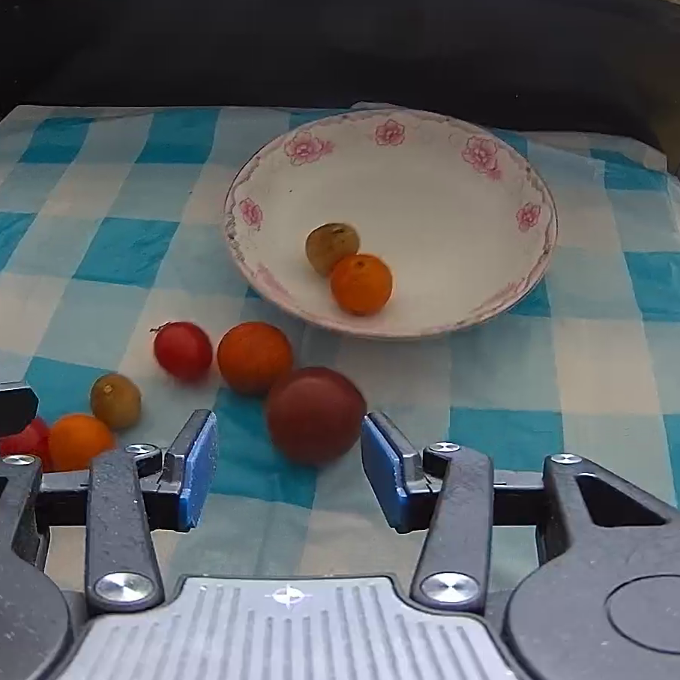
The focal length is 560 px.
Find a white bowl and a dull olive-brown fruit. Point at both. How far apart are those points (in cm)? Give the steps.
White bowl: pixel (436, 196), depth ≈ 33.1 cm
Dull olive-brown fruit: pixel (328, 243), depth ≈ 29.0 cm
Gap across the image ≈ 7.8 cm
Depth gap = 33.1 - 29.0 = 4.1 cm
Straight-line distance = √(gap across the image² + depth gap²) = √(7.8² + 4.1²) = 8.8 cm
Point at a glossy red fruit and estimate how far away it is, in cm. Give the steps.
Position in the image: (182, 344)
Opposite edges: (154, 351), (212, 351)
Apparent size = 212 - 154 = 58 px
Actual size ≈ 2.9 cm
Depth = focal length · actual size / apparent size = 560 · 2.9 / 58 = 28.0 cm
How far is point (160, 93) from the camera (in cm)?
42.5
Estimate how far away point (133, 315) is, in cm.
30.6
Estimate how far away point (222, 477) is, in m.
0.240
